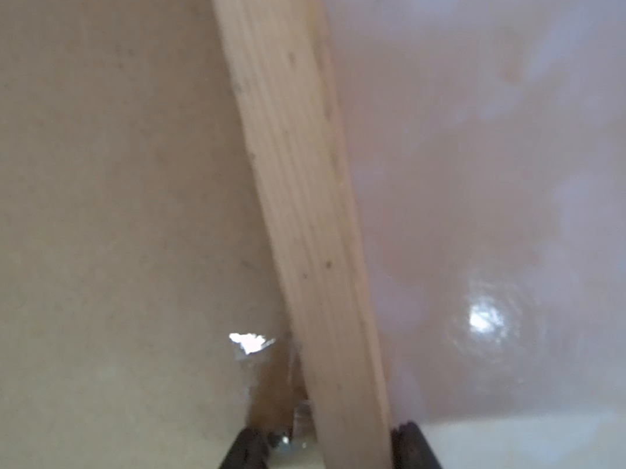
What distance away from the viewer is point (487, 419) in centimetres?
9.1

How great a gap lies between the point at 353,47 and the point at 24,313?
91 mm

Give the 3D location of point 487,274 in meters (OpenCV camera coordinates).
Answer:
(0.035, 0.008, 0.078)

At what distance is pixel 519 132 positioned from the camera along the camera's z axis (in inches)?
2.67

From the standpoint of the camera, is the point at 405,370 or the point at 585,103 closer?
the point at 585,103

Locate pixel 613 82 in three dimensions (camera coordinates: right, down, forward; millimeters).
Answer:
(50, -24, 63)

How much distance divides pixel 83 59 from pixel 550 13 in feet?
0.26

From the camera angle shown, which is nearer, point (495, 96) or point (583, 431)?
point (495, 96)

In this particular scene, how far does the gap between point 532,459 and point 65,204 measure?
0.386 ft

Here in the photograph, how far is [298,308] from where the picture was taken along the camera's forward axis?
76 millimetres

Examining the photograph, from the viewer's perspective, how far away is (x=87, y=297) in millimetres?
89

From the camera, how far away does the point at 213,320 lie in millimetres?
89

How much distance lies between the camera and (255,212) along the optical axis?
0.08 meters

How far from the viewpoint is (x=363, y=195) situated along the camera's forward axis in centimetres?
7.7

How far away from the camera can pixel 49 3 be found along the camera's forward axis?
6.9 cm

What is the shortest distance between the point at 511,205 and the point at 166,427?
0.09 m

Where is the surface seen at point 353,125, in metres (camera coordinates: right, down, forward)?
(0.008, -0.019, 0.072)

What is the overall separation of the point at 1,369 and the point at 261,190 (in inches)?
3.23

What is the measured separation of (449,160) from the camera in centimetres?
7.1

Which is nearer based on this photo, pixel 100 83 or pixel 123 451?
pixel 100 83
